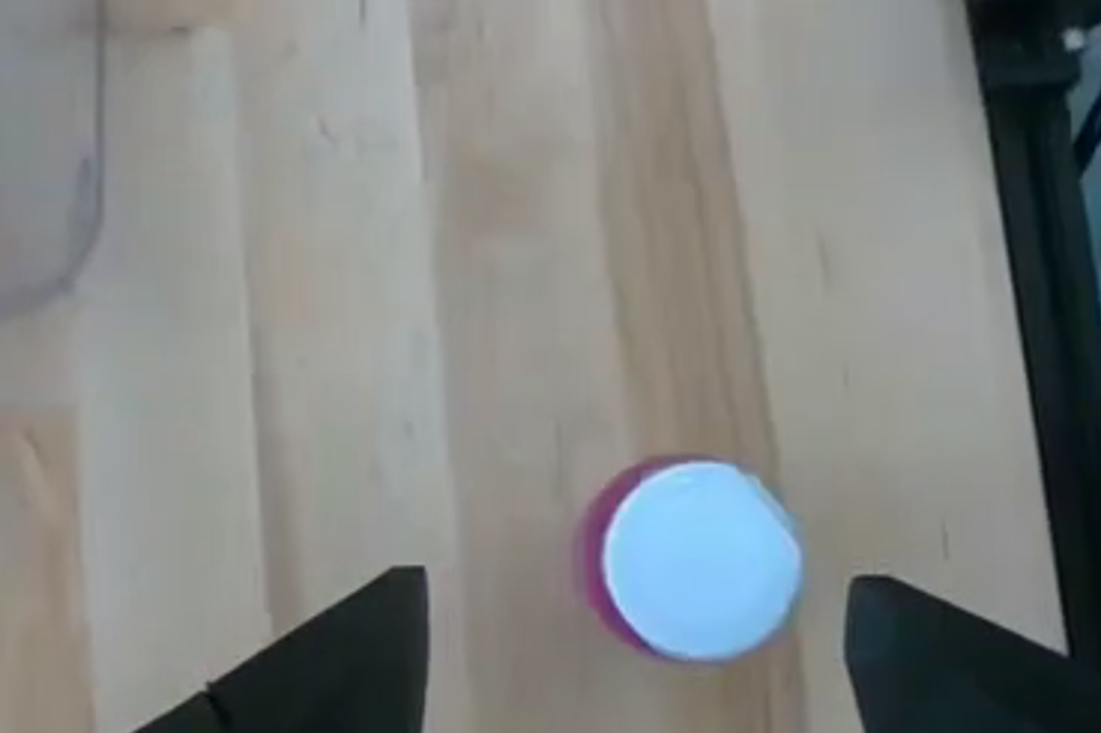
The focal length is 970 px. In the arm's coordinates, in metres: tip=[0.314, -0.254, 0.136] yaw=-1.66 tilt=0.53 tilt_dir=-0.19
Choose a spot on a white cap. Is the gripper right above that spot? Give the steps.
White cap: at (692, 560)
Going straight down, the gripper lands at: (616, 612)
Gap right in the picture: about 0.010 m
Gap up in the picture: about 0.007 m
Picture right, in the arm's axes = (cos(yaw), sin(yaw)) = (cos(-1.66), sin(-1.66)) = (-0.089, -0.996)
Picture up, in the arm's axes = (-sin(yaw), cos(yaw)) = (0.996, -0.089)
Move = gap right * picture right + gap up * picture up = 0.010 * (-0.089, -0.996) + 0.007 * (0.996, -0.089) = (0.006, -0.011) m
Target = tip + move = (0.314, -0.254) + (0.006, -0.011) = (0.320, -0.265) m
Length of the move = sqrt(0.006^2 + (-0.011)^2) = 0.013 m
Lined up (within 0.02 m)? 0.013 < 0.02, so yes
